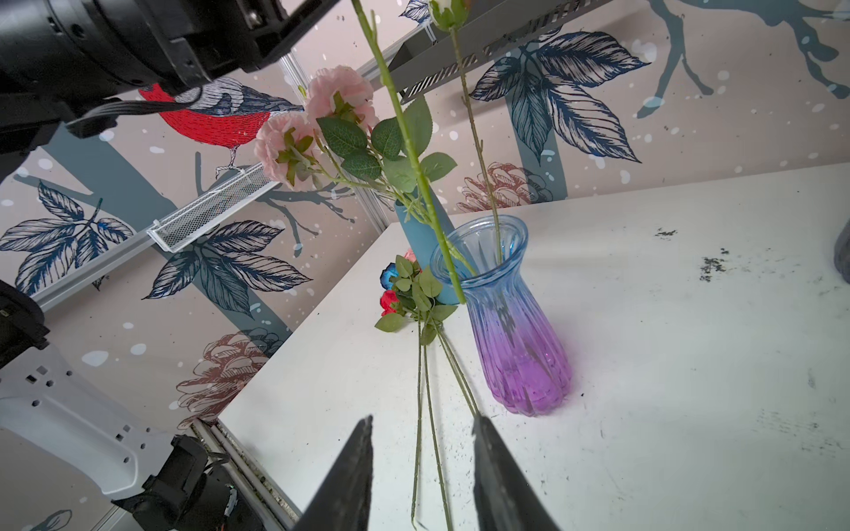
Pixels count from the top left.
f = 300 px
Q: how much do we shift the wrist sideways to center the fingers on the purple vase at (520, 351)
A rough figure will do.
A: 4in right
Q: how far in front of the tool tip is the purple vase, along the approach
A rough figure will do.
A: 7in
